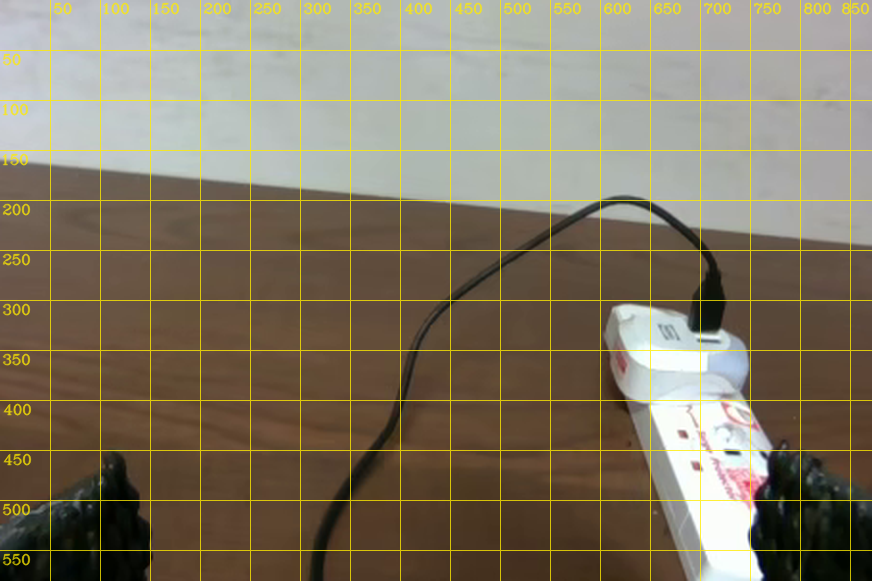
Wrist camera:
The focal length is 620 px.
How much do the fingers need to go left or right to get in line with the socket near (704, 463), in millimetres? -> right 129 mm
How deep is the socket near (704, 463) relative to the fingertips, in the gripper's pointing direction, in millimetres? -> 173 mm
